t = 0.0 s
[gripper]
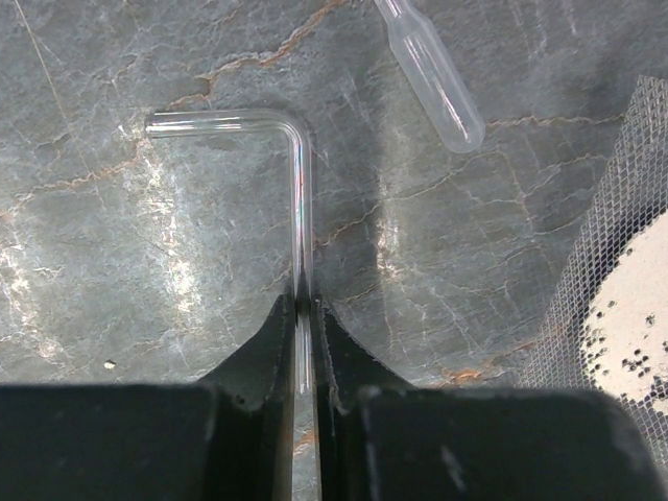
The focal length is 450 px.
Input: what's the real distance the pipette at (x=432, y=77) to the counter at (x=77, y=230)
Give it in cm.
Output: 11.9
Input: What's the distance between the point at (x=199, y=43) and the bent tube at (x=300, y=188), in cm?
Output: 4.9
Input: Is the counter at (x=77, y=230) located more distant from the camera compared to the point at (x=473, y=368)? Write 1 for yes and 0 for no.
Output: 0
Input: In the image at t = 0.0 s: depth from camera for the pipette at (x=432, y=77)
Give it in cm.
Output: 12.8
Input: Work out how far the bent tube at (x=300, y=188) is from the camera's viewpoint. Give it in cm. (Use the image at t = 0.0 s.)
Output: 13.8
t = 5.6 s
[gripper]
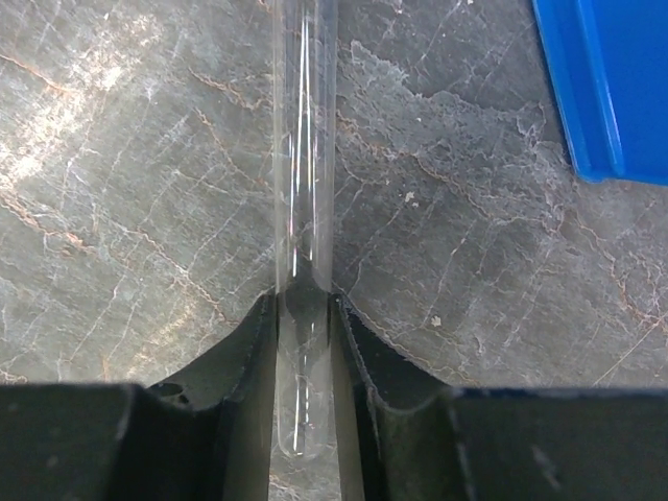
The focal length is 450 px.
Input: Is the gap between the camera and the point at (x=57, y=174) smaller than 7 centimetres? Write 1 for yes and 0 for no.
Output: 0
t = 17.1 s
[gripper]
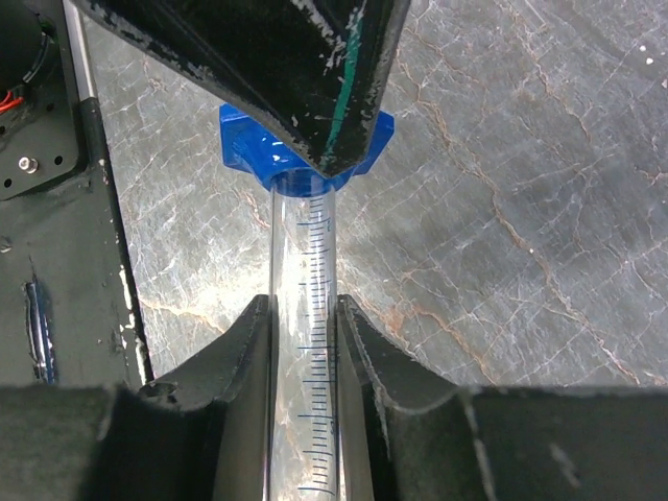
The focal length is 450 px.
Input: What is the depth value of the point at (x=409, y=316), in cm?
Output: 22.3
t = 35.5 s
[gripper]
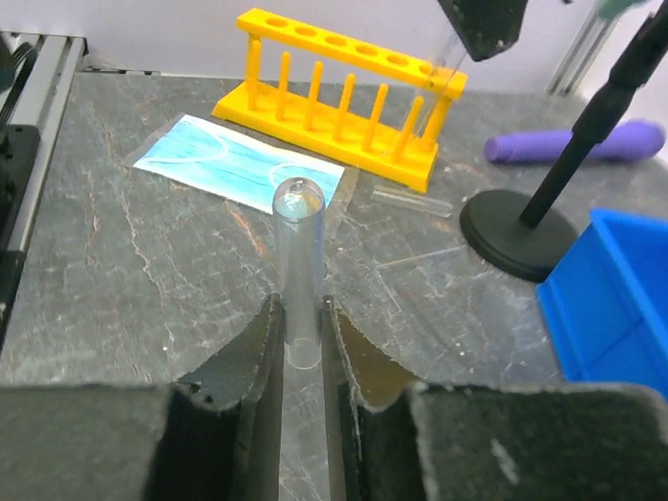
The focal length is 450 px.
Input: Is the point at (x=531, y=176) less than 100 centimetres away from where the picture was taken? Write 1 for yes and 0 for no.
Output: 1
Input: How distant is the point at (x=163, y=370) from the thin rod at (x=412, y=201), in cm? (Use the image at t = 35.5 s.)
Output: 26.9
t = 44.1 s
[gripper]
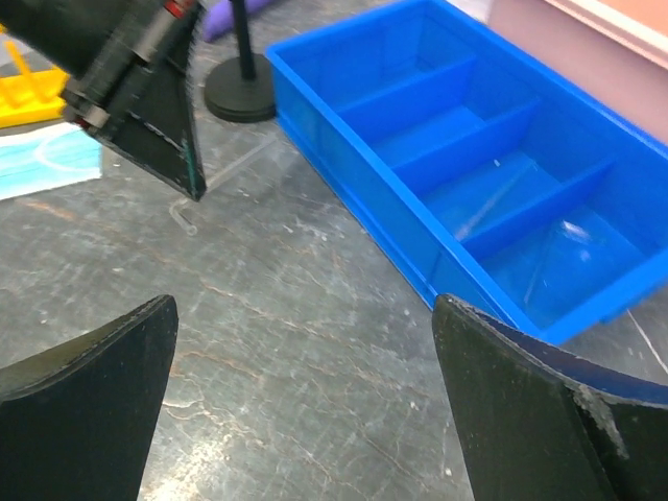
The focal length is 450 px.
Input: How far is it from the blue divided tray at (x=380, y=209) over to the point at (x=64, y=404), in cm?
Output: 30.6
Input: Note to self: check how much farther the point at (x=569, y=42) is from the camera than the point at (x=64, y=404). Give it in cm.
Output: 29.8
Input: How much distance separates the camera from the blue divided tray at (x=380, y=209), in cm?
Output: 36.5
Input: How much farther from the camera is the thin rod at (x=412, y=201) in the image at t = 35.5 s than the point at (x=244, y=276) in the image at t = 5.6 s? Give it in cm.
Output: 28.1
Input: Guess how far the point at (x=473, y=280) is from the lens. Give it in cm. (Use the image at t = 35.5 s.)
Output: 37.5
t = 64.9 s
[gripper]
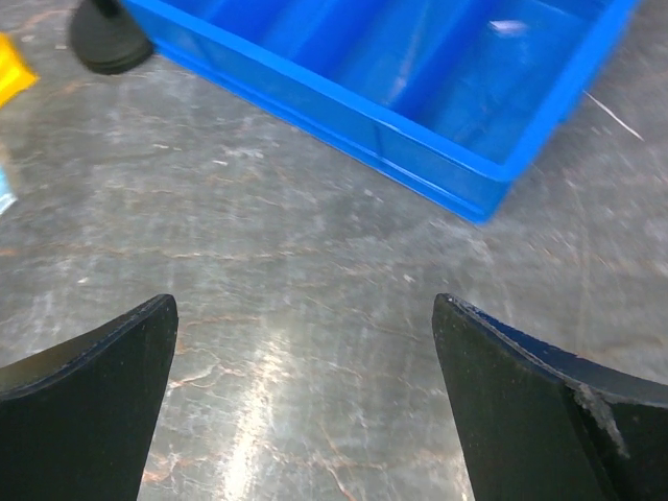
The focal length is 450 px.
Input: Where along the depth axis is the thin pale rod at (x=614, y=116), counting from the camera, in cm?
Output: 33.0
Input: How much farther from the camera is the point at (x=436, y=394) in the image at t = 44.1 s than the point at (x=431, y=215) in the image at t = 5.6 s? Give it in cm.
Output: 16.6
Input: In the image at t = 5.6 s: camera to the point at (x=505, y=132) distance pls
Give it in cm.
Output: 15.3
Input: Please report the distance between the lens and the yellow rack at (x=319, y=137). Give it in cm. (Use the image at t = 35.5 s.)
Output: 45.4
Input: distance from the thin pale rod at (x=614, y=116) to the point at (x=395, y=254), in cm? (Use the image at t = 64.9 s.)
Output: 18.4
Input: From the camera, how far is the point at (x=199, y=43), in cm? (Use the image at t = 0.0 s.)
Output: 12.3
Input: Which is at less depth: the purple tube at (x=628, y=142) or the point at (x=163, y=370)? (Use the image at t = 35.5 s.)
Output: point at (x=163, y=370)
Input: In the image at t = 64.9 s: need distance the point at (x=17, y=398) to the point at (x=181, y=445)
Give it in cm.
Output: 27.8
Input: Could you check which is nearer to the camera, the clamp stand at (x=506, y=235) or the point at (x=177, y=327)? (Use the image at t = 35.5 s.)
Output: point at (x=177, y=327)
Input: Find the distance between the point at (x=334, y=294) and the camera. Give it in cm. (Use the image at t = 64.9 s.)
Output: 32.5
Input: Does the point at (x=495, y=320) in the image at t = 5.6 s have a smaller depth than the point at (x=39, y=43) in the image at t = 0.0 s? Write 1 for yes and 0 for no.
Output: 0
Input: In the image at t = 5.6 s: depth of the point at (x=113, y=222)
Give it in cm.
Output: 13.7
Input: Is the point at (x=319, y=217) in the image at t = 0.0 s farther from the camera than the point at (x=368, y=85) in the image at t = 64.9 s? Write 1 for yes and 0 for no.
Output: 0
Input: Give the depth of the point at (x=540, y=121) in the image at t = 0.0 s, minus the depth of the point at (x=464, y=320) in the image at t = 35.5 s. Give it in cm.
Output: -20.7
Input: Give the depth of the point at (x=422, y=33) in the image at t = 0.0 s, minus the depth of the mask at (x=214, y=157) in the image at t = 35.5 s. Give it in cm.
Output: -29.2
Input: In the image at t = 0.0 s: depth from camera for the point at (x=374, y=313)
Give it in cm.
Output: 15.5
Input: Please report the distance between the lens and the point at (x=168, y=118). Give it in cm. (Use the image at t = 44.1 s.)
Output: 27.2
